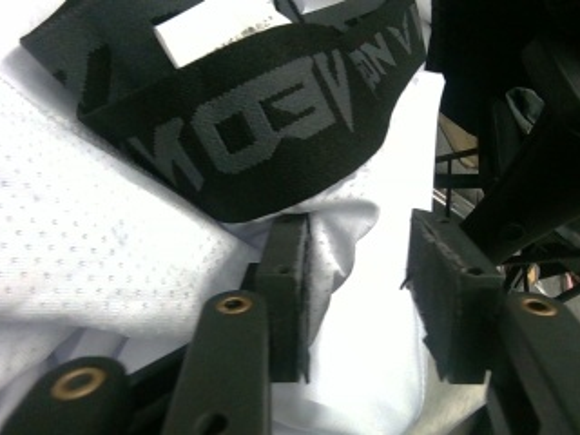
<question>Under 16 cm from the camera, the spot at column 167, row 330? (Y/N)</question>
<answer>Y</answer>
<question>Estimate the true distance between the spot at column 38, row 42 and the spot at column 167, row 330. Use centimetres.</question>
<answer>It's about 7.9 cm.</answer>
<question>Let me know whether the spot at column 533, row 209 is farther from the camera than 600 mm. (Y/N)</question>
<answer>N</answer>
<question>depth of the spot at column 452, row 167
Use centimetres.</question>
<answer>131.3 cm or so.</answer>
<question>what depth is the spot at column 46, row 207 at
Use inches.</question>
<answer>It's 3.7 in away.</answer>
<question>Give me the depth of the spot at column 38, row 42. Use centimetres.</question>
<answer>10.3 cm, roughly.</answer>
